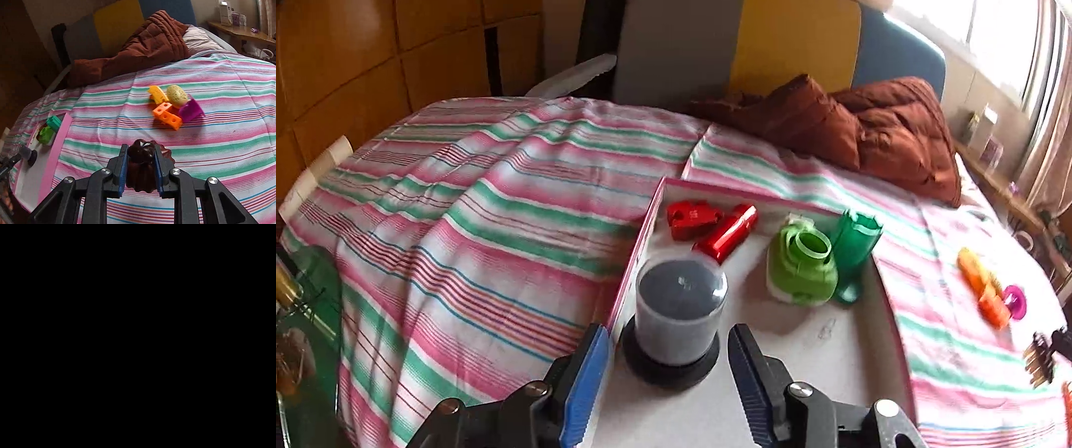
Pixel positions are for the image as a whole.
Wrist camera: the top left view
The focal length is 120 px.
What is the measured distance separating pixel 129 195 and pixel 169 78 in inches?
12.04

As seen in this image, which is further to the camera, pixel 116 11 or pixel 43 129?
pixel 116 11

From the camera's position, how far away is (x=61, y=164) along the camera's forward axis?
0.233 metres

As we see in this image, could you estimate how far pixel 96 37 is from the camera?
0.824m

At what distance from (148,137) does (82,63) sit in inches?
14.64

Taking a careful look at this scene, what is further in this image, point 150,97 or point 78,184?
point 150,97

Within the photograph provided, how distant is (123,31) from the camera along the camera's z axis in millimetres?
767

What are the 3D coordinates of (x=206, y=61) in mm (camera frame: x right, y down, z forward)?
(229, -171, 348)

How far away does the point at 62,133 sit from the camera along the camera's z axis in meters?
0.283

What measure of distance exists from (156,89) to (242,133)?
21.4cm

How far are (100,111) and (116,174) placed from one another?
0.272 m

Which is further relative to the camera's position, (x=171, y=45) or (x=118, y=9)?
(x=118, y=9)

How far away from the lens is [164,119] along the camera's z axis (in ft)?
0.760

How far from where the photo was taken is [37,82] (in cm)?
103.8

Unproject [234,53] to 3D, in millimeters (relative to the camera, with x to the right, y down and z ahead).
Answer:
(397, -249, 352)

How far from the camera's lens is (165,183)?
66mm

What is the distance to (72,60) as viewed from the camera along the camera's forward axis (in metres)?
0.980
